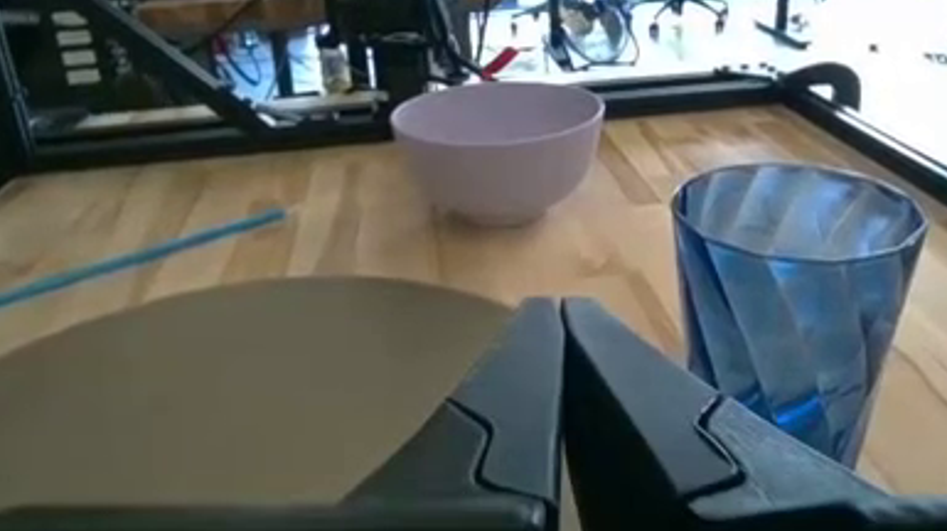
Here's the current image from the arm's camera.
Considering the location of the cup located at (800, 234), what displacement along the camera's left/right, up/down and forward/back would the bowl located at (520, 168) need to reach it?
[a] 104 mm to the right, 34 mm down and 190 mm back
[b] 104 mm to the right, 34 mm up and 190 mm back
[c] 104 mm to the left, 34 mm up and 190 mm back
[d] 104 mm to the left, 34 mm down and 190 mm back
-> [a] 104 mm to the right, 34 mm down and 190 mm back
Would the robot find the bowl located at (520, 168) narrow enough for its fingers, which open to 80 mm?
[a] No
[b] Yes
-> [a] No
